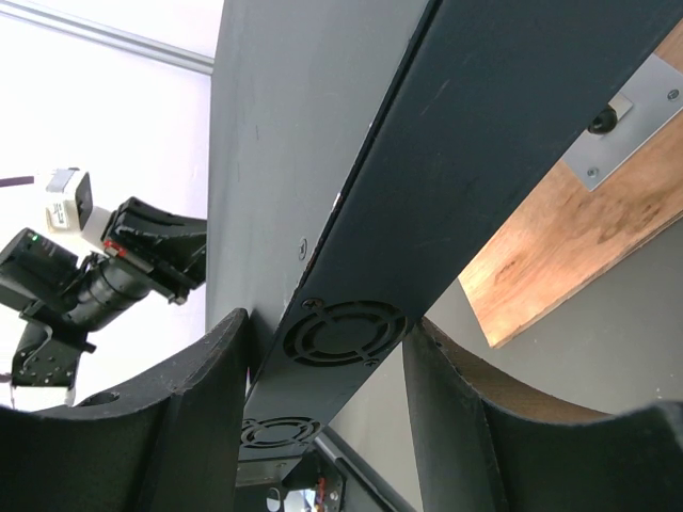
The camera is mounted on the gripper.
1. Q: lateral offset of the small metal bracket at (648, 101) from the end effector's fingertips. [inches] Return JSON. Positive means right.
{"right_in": 9.5}
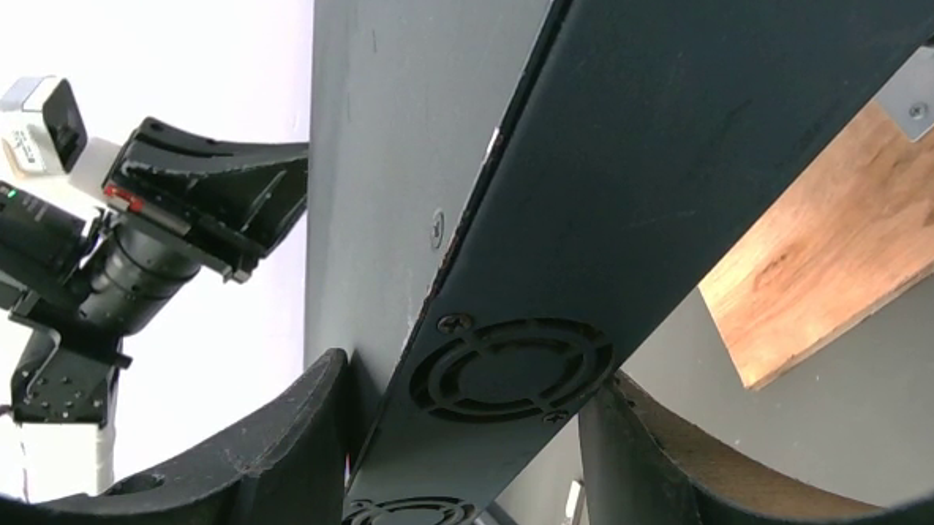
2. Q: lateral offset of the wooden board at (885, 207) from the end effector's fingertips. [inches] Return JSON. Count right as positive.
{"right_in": 8.8}
